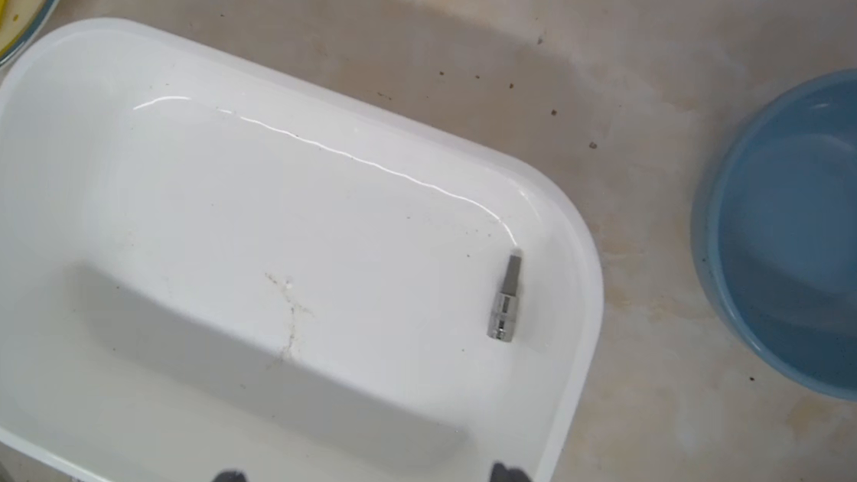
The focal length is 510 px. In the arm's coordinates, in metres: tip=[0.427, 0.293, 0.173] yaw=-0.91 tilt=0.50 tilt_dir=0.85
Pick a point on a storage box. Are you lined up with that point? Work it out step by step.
Storage box: at (5, 215)
Spot straight below the gripper: (407, 298)
Gap right in the image ≈ -0.167 m
Gap up in the image ≈ 0.038 m
Image right, in the arm's axes = (cos(yaw), sin(yaw)) = (cos(-0.91), sin(-0.91)) = (0.614, -0.790)
Image up, in the arm's axes = (-sin(yaw), cos(yaw)) = (0.790, 0.614)
Move = gap right · image right + gap up · image up = -0.167 · (0.614, -0.790) + 0.038 · (0.790, 0.614) = (-0.073, 0.155) m
Target = tip + move = (0.427, 0.293) + (-0.073, 0.155) = (0.354, 0.448) m
Distance to move = √((-0.073)² + 0.155²) = 0.171 m
Lined up (within 0.02 m)? 0.171 ≥ 0.02, so no
